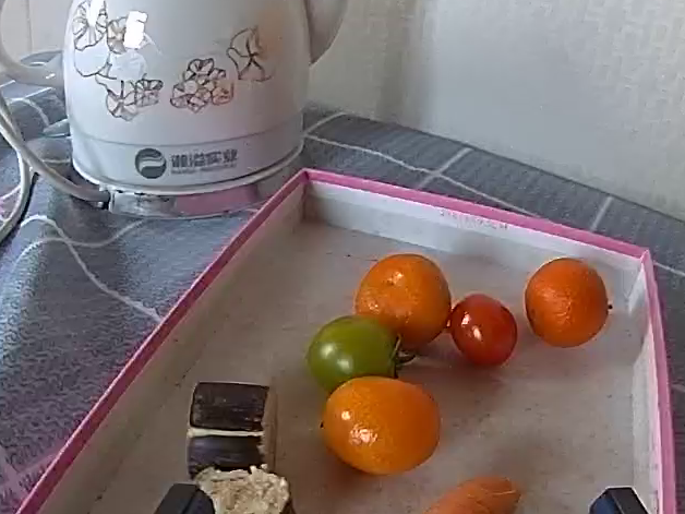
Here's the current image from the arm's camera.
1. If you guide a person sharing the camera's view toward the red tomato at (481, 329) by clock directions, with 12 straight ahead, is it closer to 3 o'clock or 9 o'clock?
3 o'clock.
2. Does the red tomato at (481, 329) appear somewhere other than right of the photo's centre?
No.
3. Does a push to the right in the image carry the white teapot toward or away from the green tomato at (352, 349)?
Toward.
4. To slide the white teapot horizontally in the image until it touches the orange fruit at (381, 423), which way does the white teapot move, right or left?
Right.
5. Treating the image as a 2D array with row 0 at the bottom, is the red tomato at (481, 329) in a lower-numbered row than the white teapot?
Yes.
